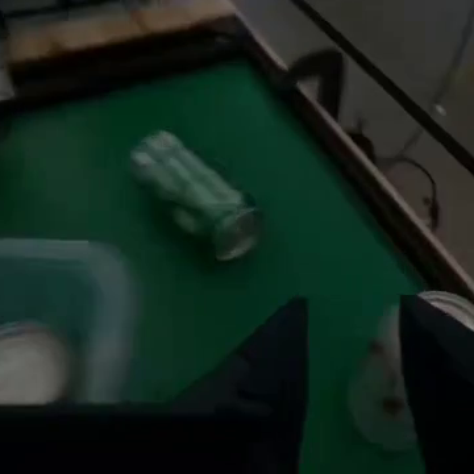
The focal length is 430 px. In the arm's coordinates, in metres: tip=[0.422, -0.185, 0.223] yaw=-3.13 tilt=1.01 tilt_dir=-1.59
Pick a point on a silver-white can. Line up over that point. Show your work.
Silver-white can: pixel (375, 394)
Spot straight below the gripper: (300, 470)
Error right in the picture ≈ 0.040 m
Error up in the picture ≈ 0.028 m
Picture right, in the arm's axes = (cos(yaw), sin(yaw)) = (cos(-3.13), sin(-3.13)) = (-1.000, -0.012)
Picture up, in the arm's axes = (-sin(yaw), cos(yaw)) = (0.012, -1.000)
Move = error right × picture right + error up × picture up = 0.040 × (-1.000, -0.012) + 0.028 × (0.012, -1.000) = (-0.040, -0.028) m
Goal = tip + move = (0.422, -0.185) + (-0.040, -0.028) = (0.382, -0.213) m
Length of the move = √((-0.040)² + (-0.028)²) = 0.049 m
Lined up before the move (within 0.02 m)? 0.049 ≥ 0.02, so no
